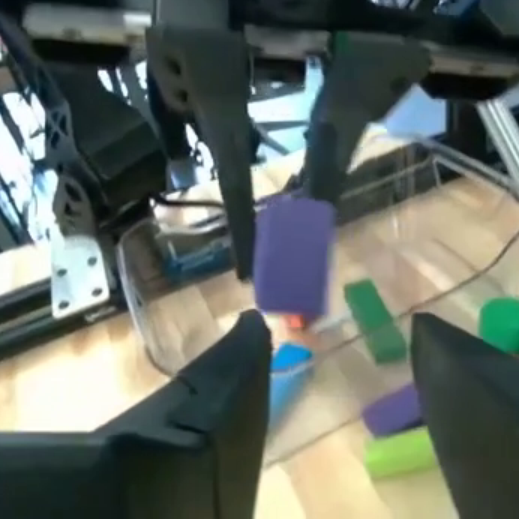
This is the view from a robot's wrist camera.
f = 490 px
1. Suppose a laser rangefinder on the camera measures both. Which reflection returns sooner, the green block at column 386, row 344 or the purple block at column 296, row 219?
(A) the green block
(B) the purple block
(B) the purple block
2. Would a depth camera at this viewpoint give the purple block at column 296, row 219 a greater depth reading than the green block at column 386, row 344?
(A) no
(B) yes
(A) no
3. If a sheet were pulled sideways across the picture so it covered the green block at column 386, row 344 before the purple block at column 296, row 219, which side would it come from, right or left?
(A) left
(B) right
(B) right
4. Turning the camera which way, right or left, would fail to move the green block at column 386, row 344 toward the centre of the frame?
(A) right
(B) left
(B) left
